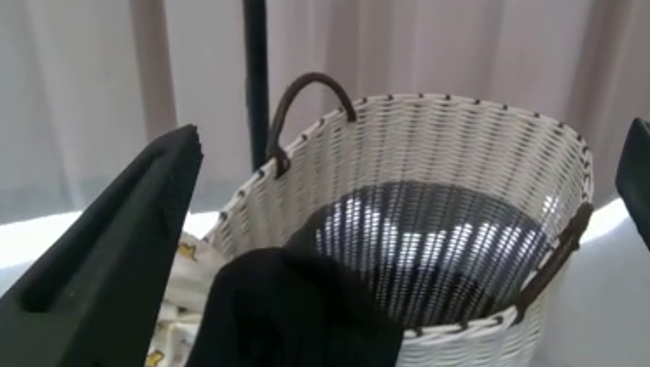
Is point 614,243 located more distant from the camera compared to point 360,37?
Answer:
yes
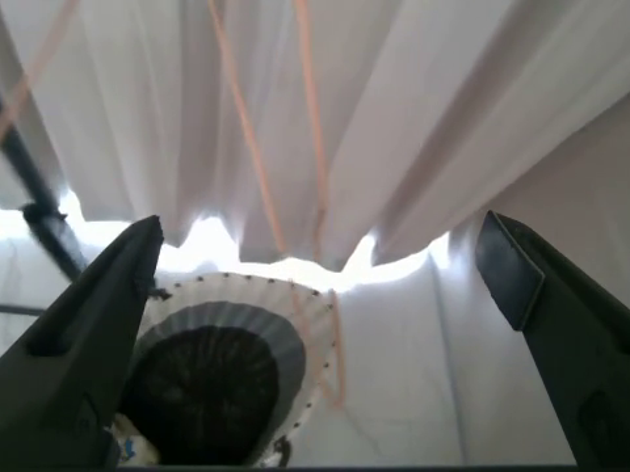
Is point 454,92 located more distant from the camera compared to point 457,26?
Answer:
yes
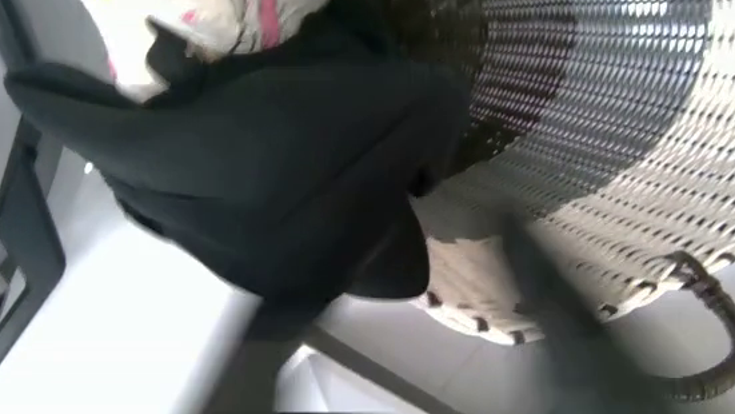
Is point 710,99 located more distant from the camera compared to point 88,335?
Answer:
no
